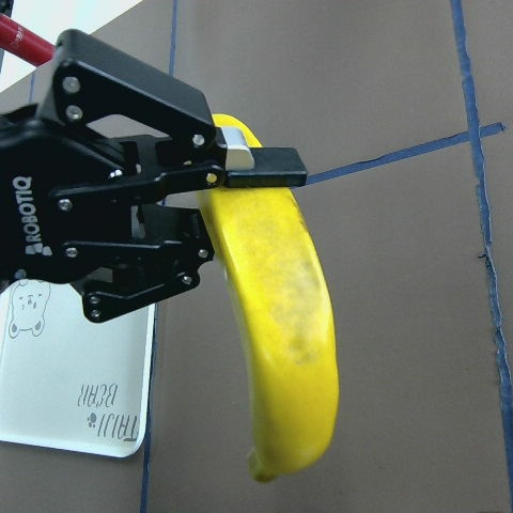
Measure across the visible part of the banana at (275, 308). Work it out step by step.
Actual size ≈ 12.0 cm
Opposite edges: (253, 189), (305, 467)
Size in the image = √((305 − 253)² + (467 − 189)²) = 283 px
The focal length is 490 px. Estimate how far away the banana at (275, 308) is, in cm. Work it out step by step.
Depth = focal length × actual size / size in the image = 490 × 12.0 / 283 = 20.8 cm
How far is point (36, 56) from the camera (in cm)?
108.8
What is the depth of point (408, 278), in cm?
44.4
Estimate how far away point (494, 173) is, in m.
0.42
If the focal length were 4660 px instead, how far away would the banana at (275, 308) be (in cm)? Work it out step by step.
Depth = focal length × actual size / size in the image = 4660 × 12.0 / 283 = 197.6 cm
